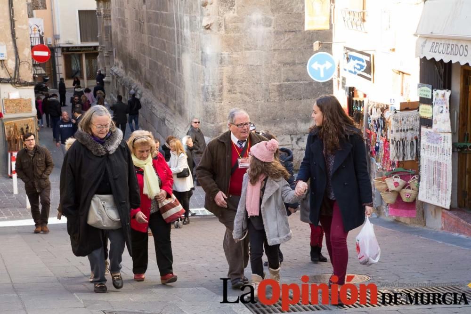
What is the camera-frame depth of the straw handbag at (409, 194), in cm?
1022.7
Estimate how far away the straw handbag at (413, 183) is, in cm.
1023.4
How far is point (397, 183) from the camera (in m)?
10.258
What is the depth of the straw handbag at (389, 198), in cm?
1033.6
